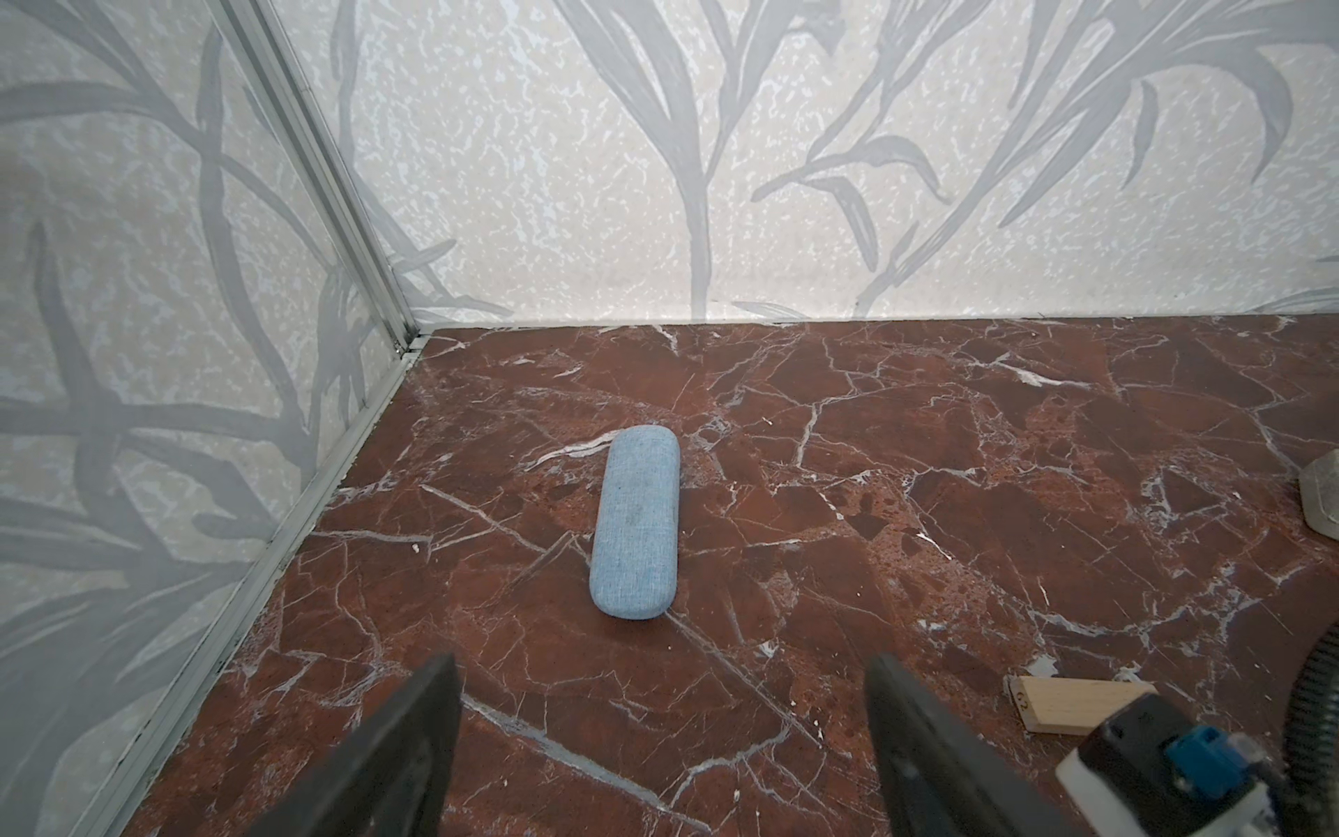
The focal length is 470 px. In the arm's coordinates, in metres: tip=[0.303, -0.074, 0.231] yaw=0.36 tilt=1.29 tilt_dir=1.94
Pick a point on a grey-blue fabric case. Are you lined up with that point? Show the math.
Grey-blue fabric case: at (634, 556)
Going straight down, the gripper lands: below the picture
Gap right in the picture ≈ -0.022 m
Gap up in the picture ≈ 0.145 m
Picture right, in the arm's axes = (cos(yaw), sin(yaw)) = (cos(0.36), sin(0.36)) = (0.936, 0.352)
Picture up, in the arm's axes = (-sin(yaw), cos(yaw)) = (-0.352, 0.936)
Move = gap right × picture right + gap up × picture up = -0.022 × (0.936, 0.352) + 0.145 × (-0.352, 0.936) = (-0.072, 0.128) m
New position = tip + move = (0.303, -0.074) + (-0.072, 0.128) = (0.231, 0.054) m
Length of the move = √((-0.072)² + 0.128²) = 0.147 m
Lined up (within 0.02 m)? 0.147 ≥ 0.02, so no
